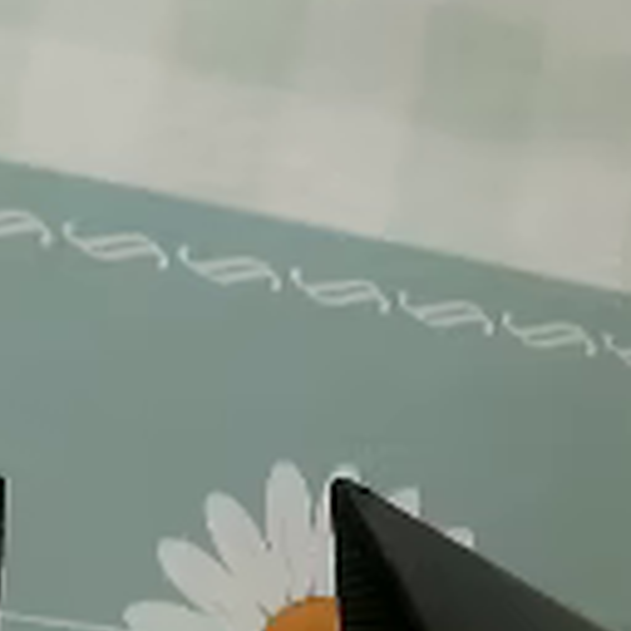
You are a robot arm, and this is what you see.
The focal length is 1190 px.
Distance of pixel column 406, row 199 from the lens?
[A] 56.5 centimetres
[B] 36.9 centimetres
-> B
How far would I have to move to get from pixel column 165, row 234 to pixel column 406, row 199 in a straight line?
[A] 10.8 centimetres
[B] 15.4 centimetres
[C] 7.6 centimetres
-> C
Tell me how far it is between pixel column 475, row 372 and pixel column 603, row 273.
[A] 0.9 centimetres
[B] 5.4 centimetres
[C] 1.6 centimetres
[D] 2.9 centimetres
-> B
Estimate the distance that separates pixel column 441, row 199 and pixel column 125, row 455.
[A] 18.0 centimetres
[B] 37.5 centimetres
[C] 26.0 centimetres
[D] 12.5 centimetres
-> D
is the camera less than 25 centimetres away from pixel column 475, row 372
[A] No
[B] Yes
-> A
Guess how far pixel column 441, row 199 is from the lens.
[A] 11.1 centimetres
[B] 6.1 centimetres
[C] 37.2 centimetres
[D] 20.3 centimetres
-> C
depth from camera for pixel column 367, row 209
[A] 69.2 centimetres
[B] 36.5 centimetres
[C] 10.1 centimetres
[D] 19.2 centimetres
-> B
